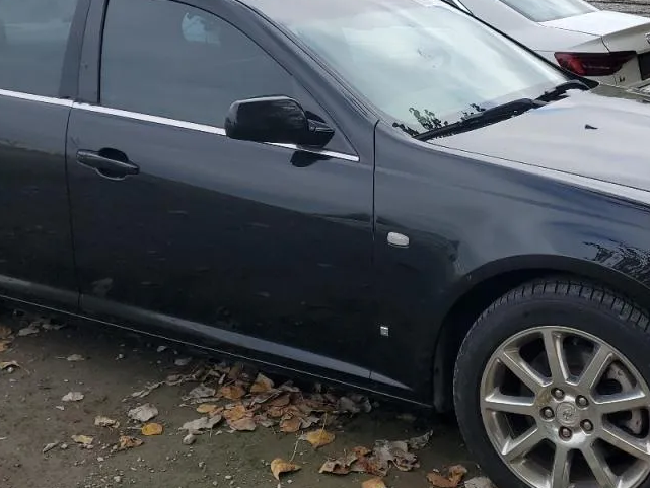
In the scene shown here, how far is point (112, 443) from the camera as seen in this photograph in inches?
165

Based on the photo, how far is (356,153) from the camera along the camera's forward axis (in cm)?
377

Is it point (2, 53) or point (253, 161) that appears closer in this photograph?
point (253, 161)

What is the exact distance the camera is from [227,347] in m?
4.19

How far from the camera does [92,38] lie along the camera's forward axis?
4460 mm

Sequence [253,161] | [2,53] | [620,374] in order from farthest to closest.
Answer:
[2,53]
[253,161]
[620,374]

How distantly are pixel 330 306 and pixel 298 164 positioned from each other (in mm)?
523

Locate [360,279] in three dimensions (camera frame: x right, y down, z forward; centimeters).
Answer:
(13, 12, 377)

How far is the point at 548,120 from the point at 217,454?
1803 millimetres

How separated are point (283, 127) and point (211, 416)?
129cm

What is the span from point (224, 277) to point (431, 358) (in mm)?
885

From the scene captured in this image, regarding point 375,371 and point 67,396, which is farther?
point 67,396

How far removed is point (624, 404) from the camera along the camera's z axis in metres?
3.29

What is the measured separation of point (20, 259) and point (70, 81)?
81 centimetres

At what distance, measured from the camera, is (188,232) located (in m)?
4.14

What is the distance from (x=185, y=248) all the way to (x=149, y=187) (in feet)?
0.91

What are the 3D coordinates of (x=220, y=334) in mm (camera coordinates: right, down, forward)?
(-402, 347, 4194)

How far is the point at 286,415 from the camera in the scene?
4350 millimetres

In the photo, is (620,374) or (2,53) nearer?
(620,374)

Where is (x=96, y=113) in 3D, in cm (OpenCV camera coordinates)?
(-92, -53, 437)

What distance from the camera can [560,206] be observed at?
11.1ft

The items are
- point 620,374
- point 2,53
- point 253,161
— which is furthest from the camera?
point 2,53

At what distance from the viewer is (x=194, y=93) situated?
4206 millimetres
